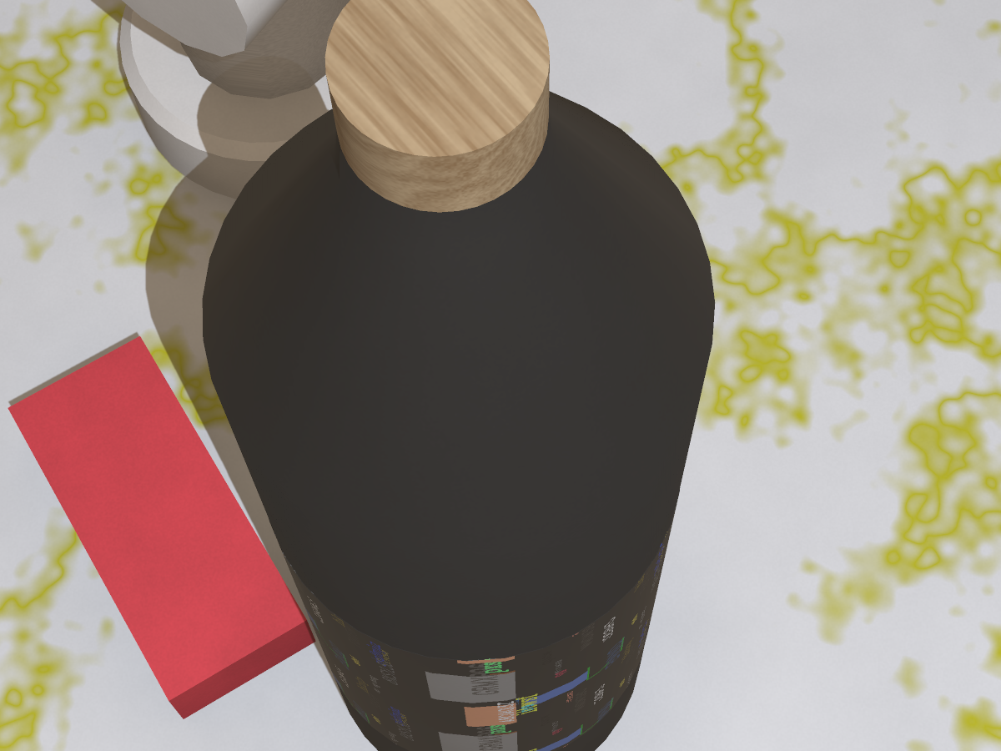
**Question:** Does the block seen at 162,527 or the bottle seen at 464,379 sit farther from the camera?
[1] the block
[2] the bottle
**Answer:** 1

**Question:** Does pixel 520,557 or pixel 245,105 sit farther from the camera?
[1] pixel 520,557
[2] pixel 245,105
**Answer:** 2

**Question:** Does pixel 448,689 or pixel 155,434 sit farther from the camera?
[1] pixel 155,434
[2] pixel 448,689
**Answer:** 1

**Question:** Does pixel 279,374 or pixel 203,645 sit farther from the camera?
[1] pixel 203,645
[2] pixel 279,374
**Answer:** 1

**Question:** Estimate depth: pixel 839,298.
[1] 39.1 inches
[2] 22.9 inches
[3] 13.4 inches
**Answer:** 2

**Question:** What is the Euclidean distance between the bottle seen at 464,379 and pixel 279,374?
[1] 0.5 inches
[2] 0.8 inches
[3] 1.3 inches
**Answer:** 3

